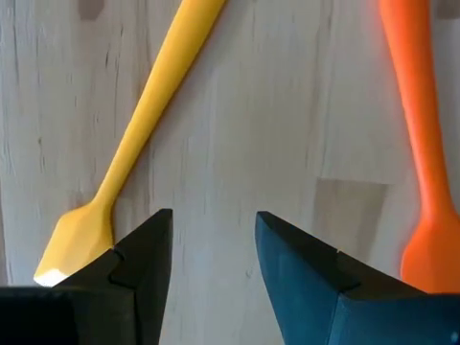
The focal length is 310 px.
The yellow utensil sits ninety-seven millimetres from the gripper's fingertips.
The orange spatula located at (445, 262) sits one hundred seven millimetres from the gripper's fingertips.
